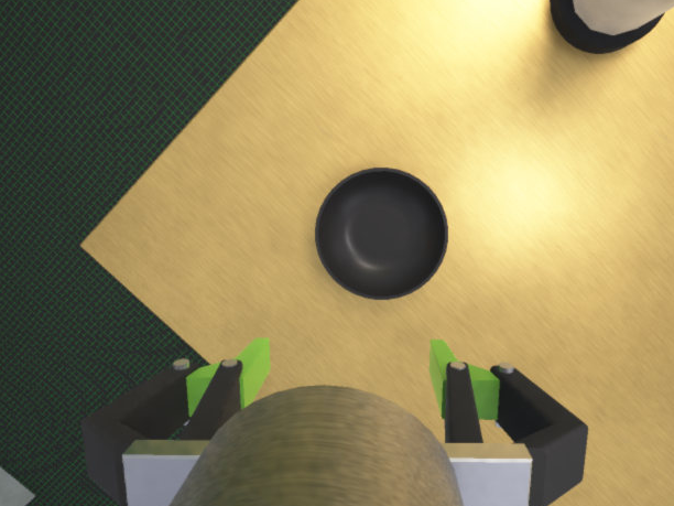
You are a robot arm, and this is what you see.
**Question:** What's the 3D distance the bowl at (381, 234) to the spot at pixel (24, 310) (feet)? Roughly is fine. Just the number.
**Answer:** 5

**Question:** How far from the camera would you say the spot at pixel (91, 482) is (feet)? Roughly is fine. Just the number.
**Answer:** 5

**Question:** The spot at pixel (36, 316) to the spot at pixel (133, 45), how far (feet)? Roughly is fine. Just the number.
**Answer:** 3

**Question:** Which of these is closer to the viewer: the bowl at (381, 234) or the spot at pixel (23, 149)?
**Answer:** bowl at (381, 234)

